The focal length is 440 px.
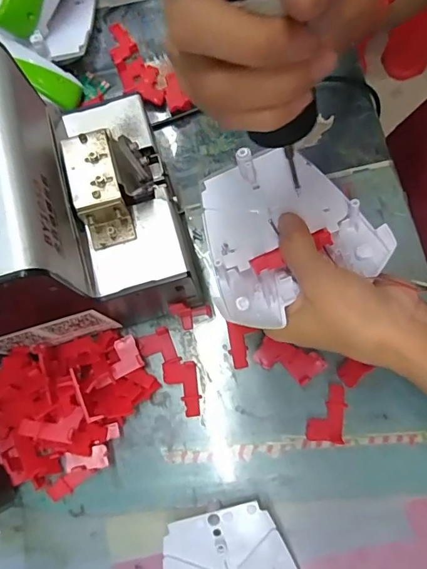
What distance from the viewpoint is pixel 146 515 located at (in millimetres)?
290

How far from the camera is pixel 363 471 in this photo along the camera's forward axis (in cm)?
28.7

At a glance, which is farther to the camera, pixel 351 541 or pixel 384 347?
pixel 351 541

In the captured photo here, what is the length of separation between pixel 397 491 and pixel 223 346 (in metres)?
0.145

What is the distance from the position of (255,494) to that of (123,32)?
38.2 centimetres

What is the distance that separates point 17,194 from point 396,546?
29.8 centimetres

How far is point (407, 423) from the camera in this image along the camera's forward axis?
292 millimetres

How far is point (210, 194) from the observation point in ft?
0.930

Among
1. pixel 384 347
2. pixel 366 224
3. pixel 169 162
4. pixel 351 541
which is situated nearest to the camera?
pixel 384 347

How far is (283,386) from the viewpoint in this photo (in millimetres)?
302

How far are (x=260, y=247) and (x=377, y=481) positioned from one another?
0.555 feet

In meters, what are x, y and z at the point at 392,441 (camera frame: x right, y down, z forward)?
(0.116, 0.102, 0.288)

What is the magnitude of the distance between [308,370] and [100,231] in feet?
0.529

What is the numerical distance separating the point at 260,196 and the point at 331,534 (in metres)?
0.218

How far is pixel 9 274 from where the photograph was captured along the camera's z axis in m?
0.182

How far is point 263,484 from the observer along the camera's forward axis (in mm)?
288

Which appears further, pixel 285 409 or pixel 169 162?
pixel 169 162

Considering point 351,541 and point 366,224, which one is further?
point 351,541

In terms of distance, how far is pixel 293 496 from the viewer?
28.6cm

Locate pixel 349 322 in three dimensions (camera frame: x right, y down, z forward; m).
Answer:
(0.069, 0.020, 0.226)

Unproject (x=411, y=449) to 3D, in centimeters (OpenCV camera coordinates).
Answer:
(12.7, 10.6, 28.6)

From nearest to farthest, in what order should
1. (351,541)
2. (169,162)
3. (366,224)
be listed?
(366,224) → (351,541) → (169,162)

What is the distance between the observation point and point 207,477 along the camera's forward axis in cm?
29.0
